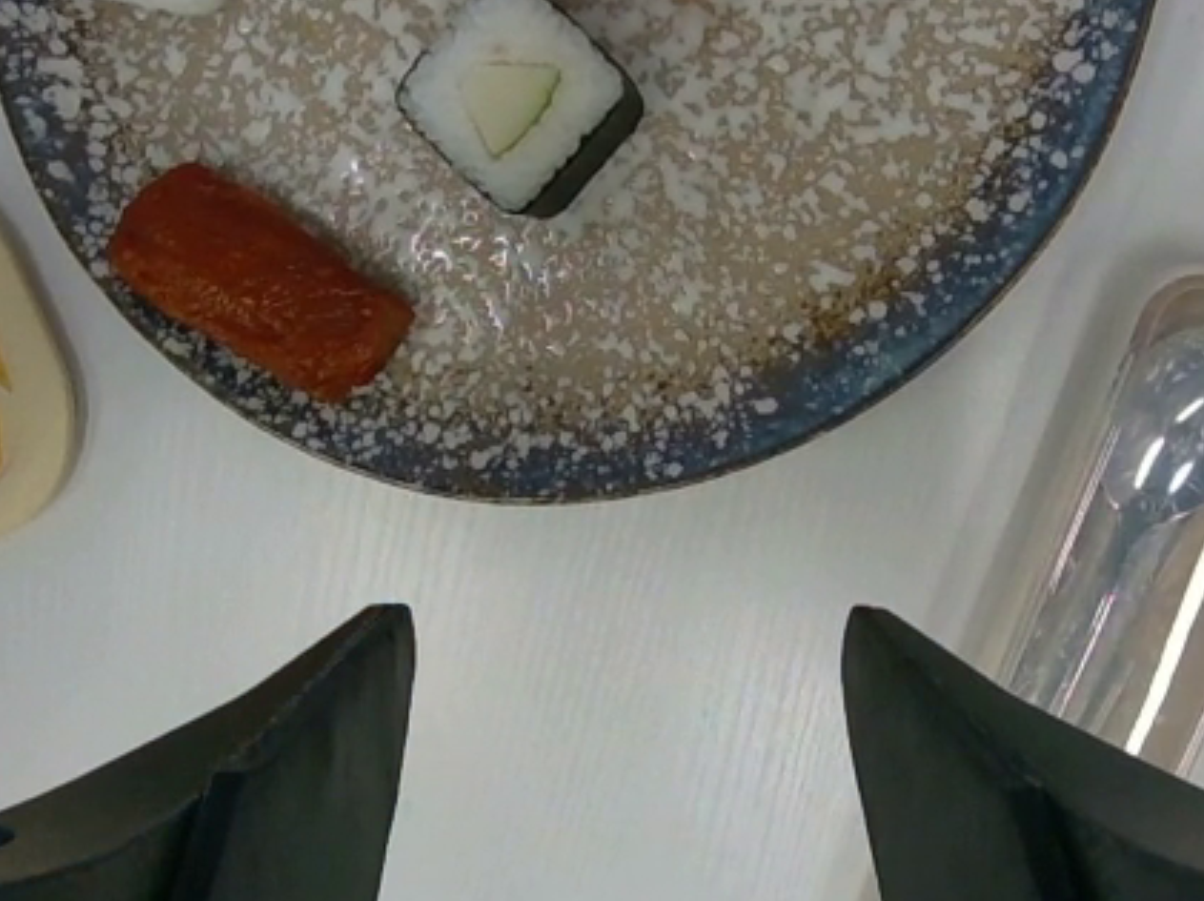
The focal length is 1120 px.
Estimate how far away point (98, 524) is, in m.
0.310
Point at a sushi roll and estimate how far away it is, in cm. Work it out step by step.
Location: (527, 107)
Opposite edges: (446, 35), (598, 170)
Span in pixels = sqrt((598 - 446)^2 + (170 - 35)^2) = 203 px
Physical span ≈ 4.4 cm
Distance from the camera = focal length * physical span / span in pixels = 1120 * 4.4 / 203 = 24.3 cm
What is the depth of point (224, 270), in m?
0.262
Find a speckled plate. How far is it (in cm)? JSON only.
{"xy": [885, 104], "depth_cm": 25.2}
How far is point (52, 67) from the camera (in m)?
0.274
